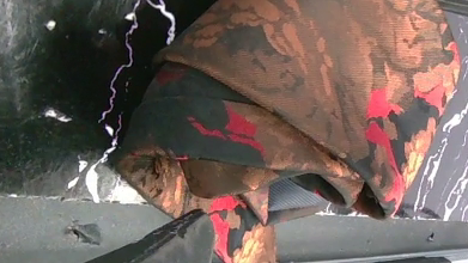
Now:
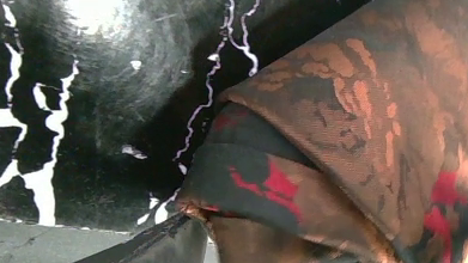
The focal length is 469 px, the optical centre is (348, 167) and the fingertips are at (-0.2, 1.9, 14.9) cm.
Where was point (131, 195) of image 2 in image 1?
[58, 159]
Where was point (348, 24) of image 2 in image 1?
out of view
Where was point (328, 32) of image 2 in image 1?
out of view
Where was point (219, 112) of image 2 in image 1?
[159, 71]
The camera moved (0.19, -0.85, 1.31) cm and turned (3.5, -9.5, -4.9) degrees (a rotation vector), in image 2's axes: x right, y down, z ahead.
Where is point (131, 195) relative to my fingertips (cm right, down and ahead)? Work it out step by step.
Match in image 1: (58, 159)
Lens distortion: small
Corrected for the turn = (58, 159) rotated by (-3.5, 9.5, 4.9) degrees = (157, 168)
Parallax in y = 168 - 195 = -27 px
Pixels from centre = 168 - 167 = 1 px
Depth = (focal length * move down - pixels from centre * move ahead) / parallax = (469 * (-0.85) - 1 * 1.31) / (-27) = (-398.65 - 1.31) / (-27) = -399.96 / (-27) = 14.8 cm
Right of the camera = (x - centre x) * depth / focal length = (131 - 348) * 14.8 / 469 = -6.8 cm
Down from the camera = (y - centre y) * depth / focal length = (195 - 167) * 14.8 / 469 = 0.9 cm
Offset = (right, down, depth) - fingertips = (-6.8, 0.9, 14.8) - (-0.2, 1.9, 14.9) = (-6.6, -1.0, -0.1) cm
Between the fingers? no
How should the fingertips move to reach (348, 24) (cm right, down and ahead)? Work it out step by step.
Match in image 1: out of view, so can't triangulate
Depth by eye ≈ 13.5 cm
Right of the camera = (x - centre x) * depth / focal length = (348 - 348) * 13.5 / 469 = 0.0 cm
Down from the camera = (y - centre y) * depth / focal length = (24 - 167) * 13.5 / 469 = -4.1 cm
Offset = (right, down, depth) - fingertips = (0.0, -4.1, 13.5) - (-0.2, 1.9, 14.9) = (0.2, -6.0, -1.4) cm
Between the fingers? no
